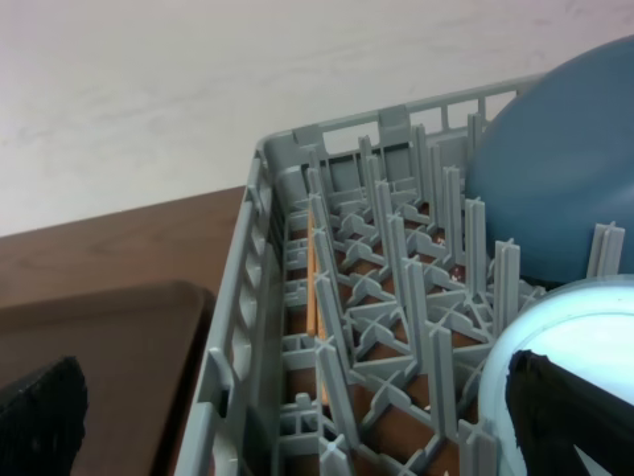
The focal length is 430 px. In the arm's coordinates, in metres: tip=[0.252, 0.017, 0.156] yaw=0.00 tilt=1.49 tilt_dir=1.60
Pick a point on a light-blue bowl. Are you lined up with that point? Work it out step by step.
Light-blue bowl: at (621, 345)
Going straight down, the gripper lands: below the picture
Offset right in the picture ≈ 0.104 m
Offset up in the picture ≈ 0.044 m
Picture right, in the arm's axes = (cos(yaw), sin(yaw)) = (cos(0.00), sin(0.00)) = (1.000, 0.000)
Picture up, in the arm's axes = (-sin(yaw), cos(yaw)) = (0.000, 1.000)
Move = offset right · picture right + offset up · picture up = 0.104 · (1.000, 0.000) + 0.044 · (0.000, 1.000) = (0.104, 0.044) m
New position = tip + move = (0.252, 0.017) + (0.104, 0.044) = (0.356, 0.061) m
Length of the move = √(0.104² + 0.044²) = 0.113 m
Lined up (within 0.02 m)? 0.113 ≥ 0.02, so no
